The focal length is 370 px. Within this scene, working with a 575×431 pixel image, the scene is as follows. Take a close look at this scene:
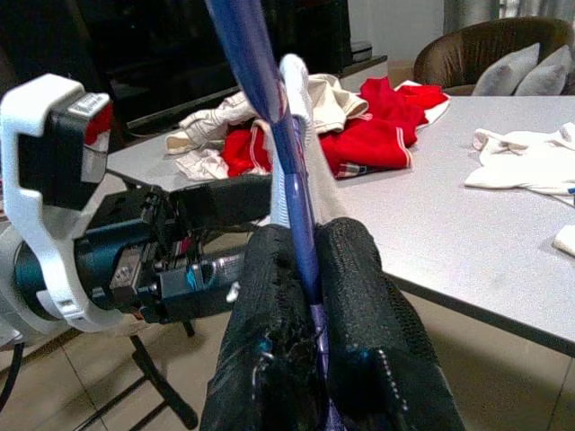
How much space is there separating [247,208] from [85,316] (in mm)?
98

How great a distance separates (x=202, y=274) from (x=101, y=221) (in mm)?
53

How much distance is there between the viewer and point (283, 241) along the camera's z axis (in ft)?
0.27

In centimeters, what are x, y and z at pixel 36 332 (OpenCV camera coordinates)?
(-12.0, 5.8, 17.1)

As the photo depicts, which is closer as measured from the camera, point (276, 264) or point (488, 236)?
point (276, 264)

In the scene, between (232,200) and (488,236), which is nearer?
(232,200)

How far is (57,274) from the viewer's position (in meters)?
0.15

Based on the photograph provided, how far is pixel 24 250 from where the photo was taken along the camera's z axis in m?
0.16

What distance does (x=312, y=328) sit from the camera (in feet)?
0.23

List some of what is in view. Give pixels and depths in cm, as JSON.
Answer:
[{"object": "blue bar", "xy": [242, 55], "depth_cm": 6.1}]

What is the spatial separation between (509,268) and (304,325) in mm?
392

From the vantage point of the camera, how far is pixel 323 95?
64.5 cm

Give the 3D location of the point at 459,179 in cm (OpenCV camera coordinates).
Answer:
(26.5, -5.0, 56.5)

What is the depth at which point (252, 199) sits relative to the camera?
0.21 metres

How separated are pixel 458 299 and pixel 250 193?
0.834 ft

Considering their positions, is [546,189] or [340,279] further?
[546,189]

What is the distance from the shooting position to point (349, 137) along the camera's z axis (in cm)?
61.8

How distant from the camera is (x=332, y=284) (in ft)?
0.23
